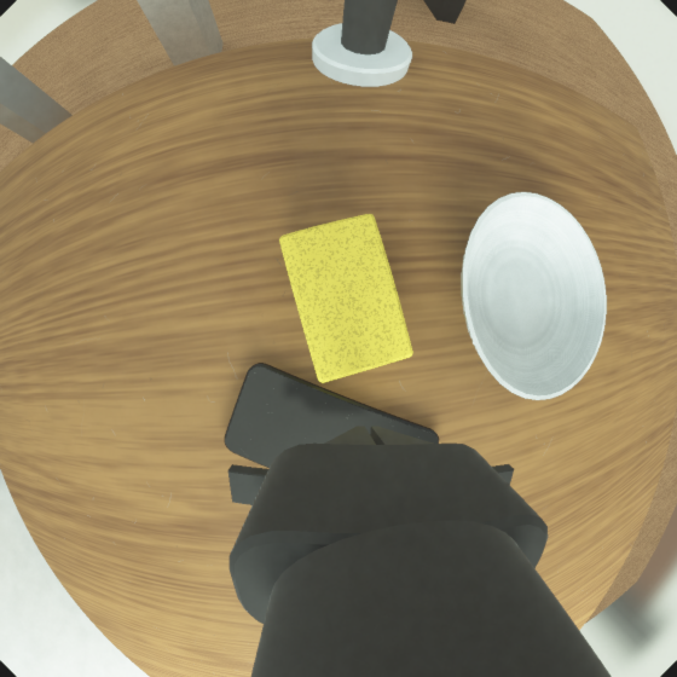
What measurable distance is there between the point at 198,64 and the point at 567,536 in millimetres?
675

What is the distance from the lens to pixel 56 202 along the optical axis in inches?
6.73

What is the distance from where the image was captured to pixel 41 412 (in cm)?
18.2

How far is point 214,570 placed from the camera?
20.0 cm

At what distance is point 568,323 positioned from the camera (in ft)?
0.624

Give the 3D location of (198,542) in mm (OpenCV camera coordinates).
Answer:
(-127, 185, 197)

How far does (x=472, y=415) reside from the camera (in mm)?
202

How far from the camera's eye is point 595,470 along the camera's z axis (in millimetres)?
218

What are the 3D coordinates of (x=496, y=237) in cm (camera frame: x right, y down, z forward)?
(11.7, -7.5, 18.4)

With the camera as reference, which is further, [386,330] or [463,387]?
[463,387]

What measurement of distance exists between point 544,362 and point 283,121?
28.1 cm

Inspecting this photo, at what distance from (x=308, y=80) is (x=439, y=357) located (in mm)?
256

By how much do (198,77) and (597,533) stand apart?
2.415ft

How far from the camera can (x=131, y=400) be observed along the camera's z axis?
0.616ft

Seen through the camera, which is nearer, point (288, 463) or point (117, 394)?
point (288, 463)

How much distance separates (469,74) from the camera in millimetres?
186
